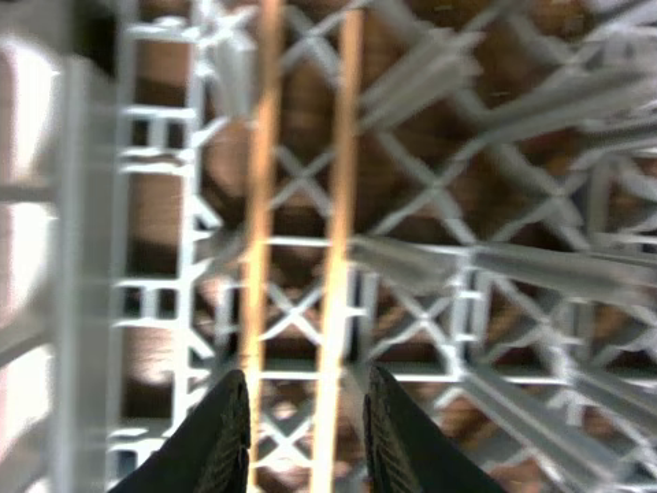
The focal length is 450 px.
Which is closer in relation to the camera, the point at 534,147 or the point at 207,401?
the point at 207,401

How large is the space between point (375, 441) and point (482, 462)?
0.15 meters

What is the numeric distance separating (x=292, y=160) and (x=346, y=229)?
0.116 feet

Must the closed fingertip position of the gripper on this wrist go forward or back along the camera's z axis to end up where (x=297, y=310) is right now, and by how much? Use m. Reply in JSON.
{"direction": "forward", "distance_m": 0.078}

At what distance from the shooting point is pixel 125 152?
0.539 feet

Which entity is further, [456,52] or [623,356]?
[623,356]

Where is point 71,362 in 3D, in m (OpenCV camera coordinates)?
(-0.081, 0.037, 0.134)

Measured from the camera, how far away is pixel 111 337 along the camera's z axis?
0.543 feet

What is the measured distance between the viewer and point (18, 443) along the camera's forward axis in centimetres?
12.0

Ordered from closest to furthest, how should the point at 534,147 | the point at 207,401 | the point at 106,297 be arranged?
the point at 207,401
the point at 106,297
the point at 534,147

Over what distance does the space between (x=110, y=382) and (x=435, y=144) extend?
16.7cm

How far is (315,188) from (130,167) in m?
0.07

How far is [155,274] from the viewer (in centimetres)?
18.1

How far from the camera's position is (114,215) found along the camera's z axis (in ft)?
0.53

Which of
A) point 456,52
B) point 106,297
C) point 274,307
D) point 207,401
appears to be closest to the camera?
point 207,401

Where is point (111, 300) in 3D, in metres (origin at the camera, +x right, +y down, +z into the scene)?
(-0.084, 0.021, 0.165)

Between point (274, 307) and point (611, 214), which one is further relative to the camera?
point (611, 214)

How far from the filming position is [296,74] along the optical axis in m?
0.18

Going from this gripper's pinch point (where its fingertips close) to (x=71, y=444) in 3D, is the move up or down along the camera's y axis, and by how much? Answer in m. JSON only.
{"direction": "down", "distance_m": 0.030}

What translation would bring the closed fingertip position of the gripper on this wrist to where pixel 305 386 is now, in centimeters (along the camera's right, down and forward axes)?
(-0.3, 2.6, 9.8)

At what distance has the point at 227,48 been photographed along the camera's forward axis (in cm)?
10.3

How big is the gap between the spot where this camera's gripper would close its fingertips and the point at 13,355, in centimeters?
7.2

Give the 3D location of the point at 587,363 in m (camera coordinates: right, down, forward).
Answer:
(0.115, 0.052, 0.205)

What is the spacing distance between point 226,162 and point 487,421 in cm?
17.0

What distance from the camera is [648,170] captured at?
20.8 cm

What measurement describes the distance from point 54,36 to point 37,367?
9.3cm

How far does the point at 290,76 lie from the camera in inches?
7.22
